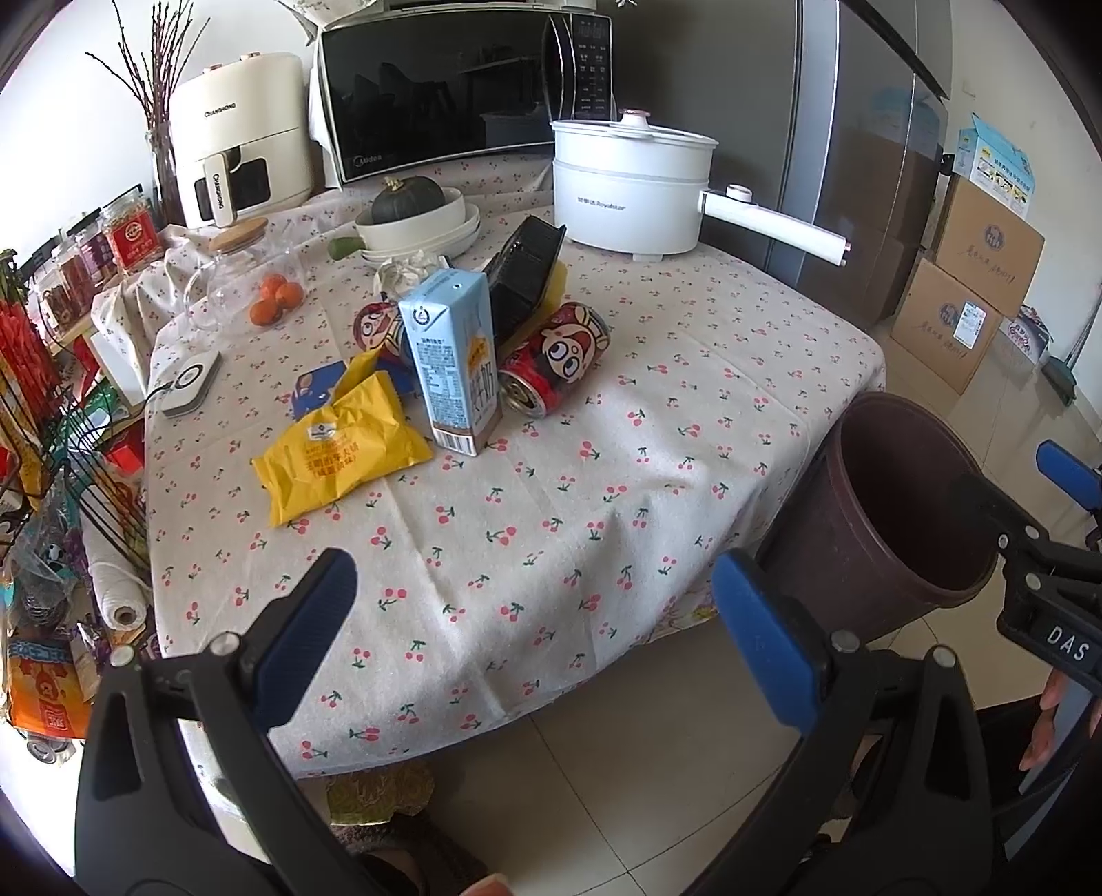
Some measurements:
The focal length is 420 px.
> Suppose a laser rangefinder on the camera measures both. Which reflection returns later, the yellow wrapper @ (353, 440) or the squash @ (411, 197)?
the squash
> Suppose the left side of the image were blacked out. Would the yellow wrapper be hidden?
yes
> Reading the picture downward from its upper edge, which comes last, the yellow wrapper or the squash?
the yellow wrapper
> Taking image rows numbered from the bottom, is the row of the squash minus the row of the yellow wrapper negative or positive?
positive
